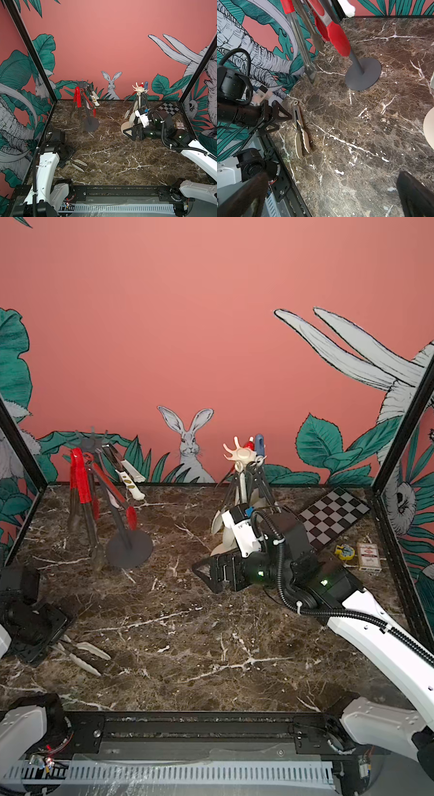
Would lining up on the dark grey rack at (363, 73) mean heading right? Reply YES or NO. YES
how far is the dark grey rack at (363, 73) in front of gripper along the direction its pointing 42.4 centimetres
